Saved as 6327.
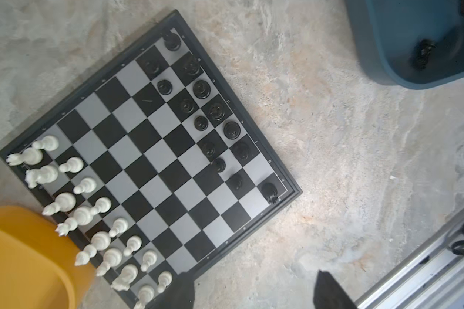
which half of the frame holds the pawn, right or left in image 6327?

left

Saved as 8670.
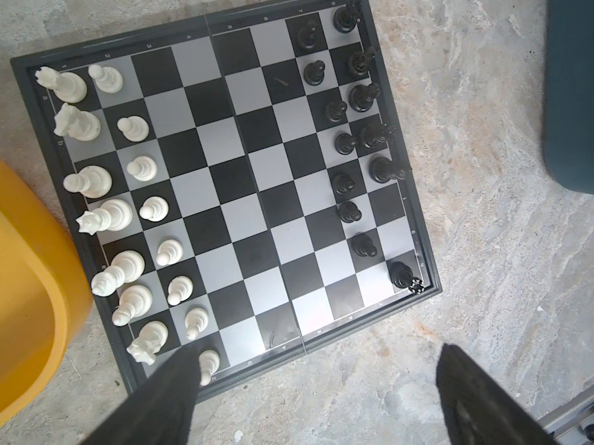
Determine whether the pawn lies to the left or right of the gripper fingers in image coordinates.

left

